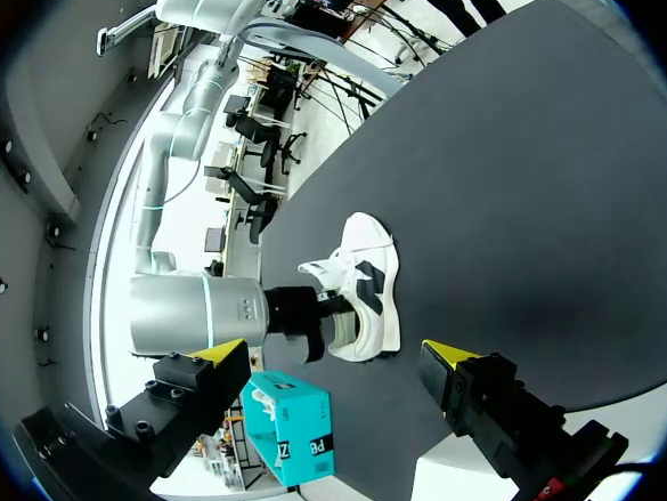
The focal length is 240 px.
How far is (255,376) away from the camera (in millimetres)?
734

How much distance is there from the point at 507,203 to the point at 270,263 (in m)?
0.97

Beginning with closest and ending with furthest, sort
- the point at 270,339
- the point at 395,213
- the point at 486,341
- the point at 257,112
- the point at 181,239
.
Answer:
the point at 486,341
the point at 395,213
the point at 270,339
the point at 181,239
the point at 257,112

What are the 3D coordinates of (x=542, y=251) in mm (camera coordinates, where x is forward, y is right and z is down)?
(222, 266, 0)

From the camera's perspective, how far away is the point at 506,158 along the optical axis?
27.0 centimetres

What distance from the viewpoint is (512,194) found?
26.4 cm

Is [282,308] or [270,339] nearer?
[282,308]

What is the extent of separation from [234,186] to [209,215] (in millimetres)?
1120

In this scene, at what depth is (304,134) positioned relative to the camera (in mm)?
3031

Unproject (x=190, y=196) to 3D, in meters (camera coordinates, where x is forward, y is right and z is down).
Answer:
(3.157, -2.176, -0.824)

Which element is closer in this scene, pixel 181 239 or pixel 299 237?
pixel 299 237

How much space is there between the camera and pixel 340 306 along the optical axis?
14.21 inches

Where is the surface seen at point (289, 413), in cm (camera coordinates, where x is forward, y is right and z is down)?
(48.3, -10.9, 39.7)

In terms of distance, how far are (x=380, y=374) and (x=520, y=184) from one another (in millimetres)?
421

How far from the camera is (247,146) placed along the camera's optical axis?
3726 mm

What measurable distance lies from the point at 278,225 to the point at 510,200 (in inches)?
36.17

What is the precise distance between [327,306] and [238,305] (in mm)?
137

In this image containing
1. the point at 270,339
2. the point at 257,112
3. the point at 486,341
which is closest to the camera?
the point at 486,341

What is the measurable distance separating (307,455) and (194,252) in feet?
10.55

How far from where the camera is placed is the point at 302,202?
85.1 centimetres

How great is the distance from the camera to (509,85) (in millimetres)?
248

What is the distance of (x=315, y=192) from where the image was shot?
2.533 feet

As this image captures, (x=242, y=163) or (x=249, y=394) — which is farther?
(x=242, y=163)
